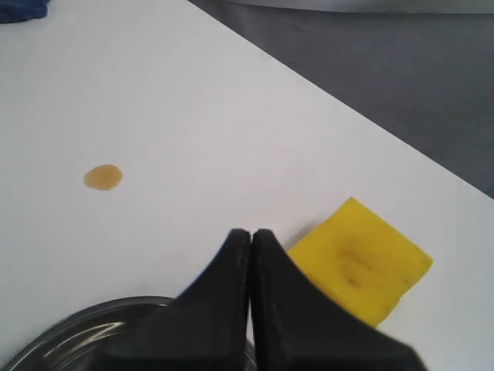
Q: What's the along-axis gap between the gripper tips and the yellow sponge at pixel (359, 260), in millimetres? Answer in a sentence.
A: Along the gripper's pointing direction, the yellow sponge at pixel (359, 260) lies ahead of the fingertips by 225 mm.
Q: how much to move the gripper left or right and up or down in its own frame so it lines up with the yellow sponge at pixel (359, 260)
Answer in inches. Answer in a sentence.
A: The sideways and vertical offset from the gripper's axis to the yellow sponge at pixel (359, 260) is 4.5 in right and 5.7 in down.
